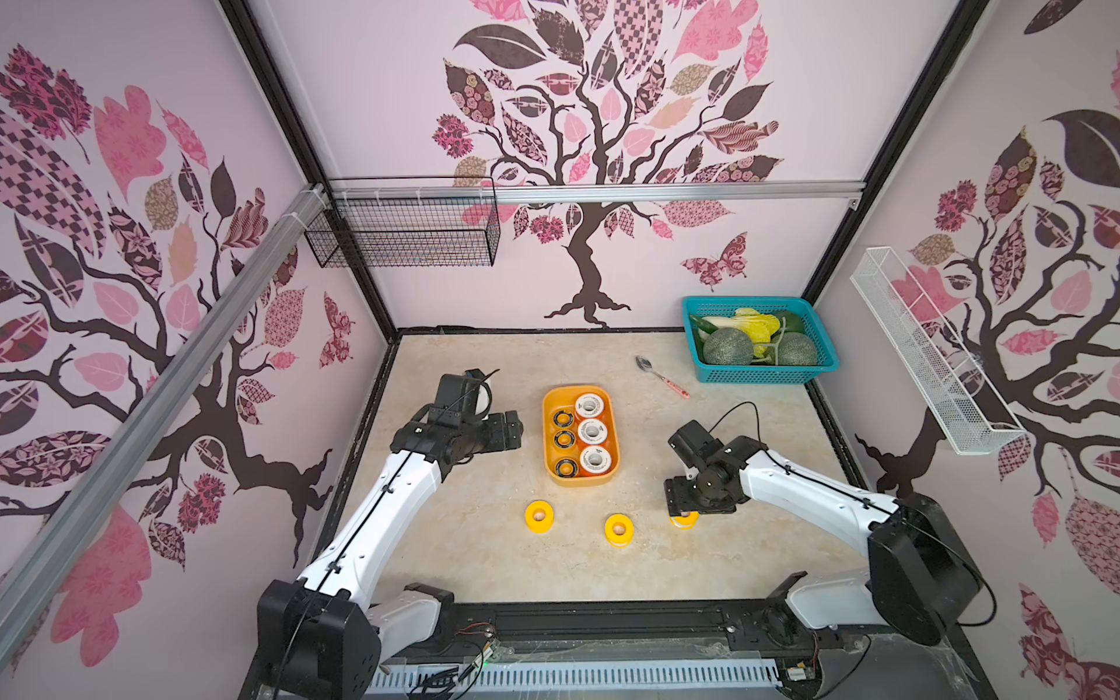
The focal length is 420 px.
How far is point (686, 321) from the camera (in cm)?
111.1
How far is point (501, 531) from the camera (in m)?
0.88
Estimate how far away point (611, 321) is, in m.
1.25
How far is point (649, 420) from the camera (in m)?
1.04
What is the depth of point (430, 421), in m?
0.62
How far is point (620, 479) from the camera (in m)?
0.94
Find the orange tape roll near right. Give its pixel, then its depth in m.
(594, 459), 0.929 m
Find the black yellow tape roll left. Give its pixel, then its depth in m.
(564, 440), 1.002 m
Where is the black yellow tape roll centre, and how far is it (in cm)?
(568, 467), 94.6 cm
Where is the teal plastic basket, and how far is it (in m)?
(732, 339), 1.027 m
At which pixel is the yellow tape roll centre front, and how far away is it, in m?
(624, 539), 0.848 m
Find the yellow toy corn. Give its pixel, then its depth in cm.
(760, 328), 110.9 cm
